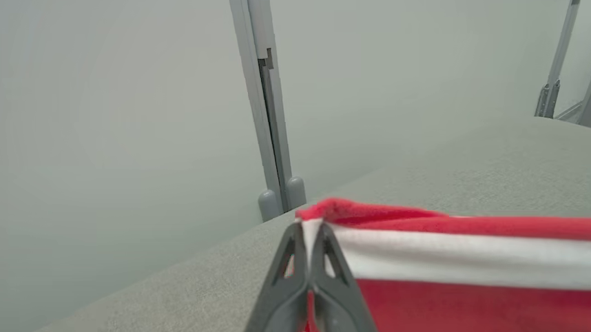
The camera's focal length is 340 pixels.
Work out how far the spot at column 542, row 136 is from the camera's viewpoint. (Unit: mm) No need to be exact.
577
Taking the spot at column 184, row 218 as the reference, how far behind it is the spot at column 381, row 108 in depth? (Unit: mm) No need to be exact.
174
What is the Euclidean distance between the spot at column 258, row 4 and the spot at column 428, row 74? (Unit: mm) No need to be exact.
470
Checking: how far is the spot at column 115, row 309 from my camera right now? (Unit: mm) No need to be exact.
330
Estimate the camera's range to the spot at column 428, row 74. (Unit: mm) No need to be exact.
840
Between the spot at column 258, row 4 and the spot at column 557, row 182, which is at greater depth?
spot at column 258, row 4
